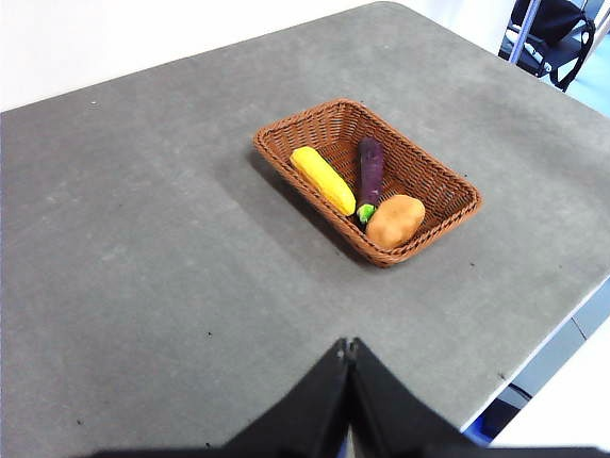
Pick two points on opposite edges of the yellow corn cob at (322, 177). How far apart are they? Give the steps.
Real size ~ 11.9 cm
Endpoints: (295, 149), (353, 210)
Apparent size = sqrt((353 - 295)**2 + (210 - 149)**2) = 84 px
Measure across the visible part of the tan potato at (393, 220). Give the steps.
Real size ~ 5.9 cm
Endpoints: (377, 208), (414, 235)
Apparent size = sqrt((414 - 377)**2 + (235 - 208)**2) = 46 px
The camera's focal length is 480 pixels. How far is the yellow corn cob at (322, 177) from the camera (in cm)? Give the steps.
Depth = focal length * real size / apparent size = 480 * 11.9 / 84 = 68.0 cm
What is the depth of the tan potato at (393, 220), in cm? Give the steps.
Depth = focal length * real size / apparent size = 480 * 5.9 / 46 = 61.6 cm
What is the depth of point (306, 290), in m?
0.587
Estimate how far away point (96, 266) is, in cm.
57.2
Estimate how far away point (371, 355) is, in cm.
12.0
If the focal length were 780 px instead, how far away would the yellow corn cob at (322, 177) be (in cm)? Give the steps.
Depth = focal length * real size / apparent size = 780 * 11.9 / 84 = 110.5 cm
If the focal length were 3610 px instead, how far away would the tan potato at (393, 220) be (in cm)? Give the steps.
Depth = focal length * real size / apparent size = 3610 * 5.9 / 46 = 463.0 cm
